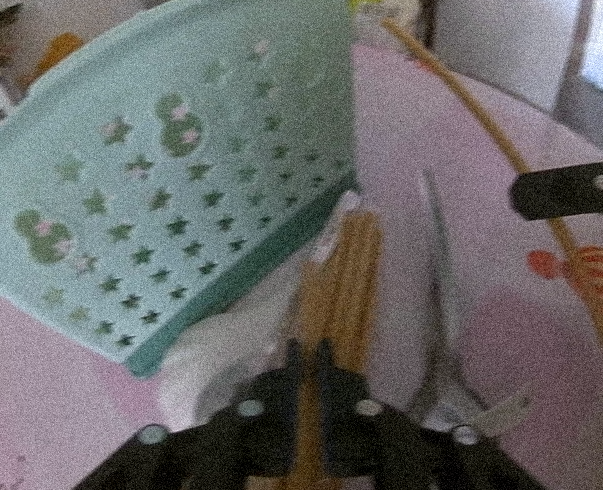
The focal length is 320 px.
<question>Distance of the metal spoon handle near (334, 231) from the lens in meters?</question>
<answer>0.172 m</answer>
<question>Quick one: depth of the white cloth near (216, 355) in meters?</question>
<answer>0.136 m</answer>
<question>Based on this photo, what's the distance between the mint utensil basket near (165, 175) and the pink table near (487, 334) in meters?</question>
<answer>0.165 m</answer>
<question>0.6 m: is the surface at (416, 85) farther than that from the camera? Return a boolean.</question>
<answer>False</answer>
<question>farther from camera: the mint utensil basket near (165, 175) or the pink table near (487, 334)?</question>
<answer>The pink table</answer>
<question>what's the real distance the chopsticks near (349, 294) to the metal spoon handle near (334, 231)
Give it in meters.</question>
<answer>0.039 m</answer>
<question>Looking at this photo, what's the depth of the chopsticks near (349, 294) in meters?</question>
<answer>0.150 m</answer>
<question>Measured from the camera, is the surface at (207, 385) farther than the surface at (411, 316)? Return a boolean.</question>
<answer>False</answer>
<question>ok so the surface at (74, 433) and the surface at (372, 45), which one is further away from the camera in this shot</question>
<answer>The surface at (372, 45)</answer>
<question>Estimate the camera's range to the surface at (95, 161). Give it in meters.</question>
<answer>0.080 m</answer>
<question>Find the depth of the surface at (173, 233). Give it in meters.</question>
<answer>0.120 m</answer>
